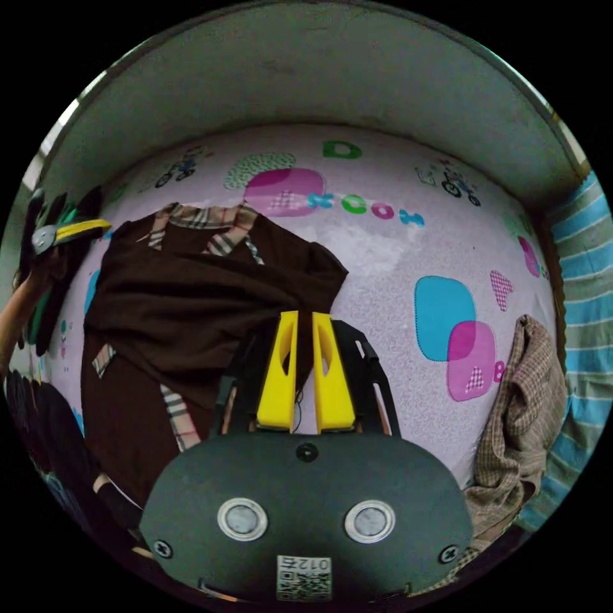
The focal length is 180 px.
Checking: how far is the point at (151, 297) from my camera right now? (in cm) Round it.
20 cm
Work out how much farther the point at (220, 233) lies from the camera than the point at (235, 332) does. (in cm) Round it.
4 cm
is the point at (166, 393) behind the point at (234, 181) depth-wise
no
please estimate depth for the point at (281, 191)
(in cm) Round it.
26 cm
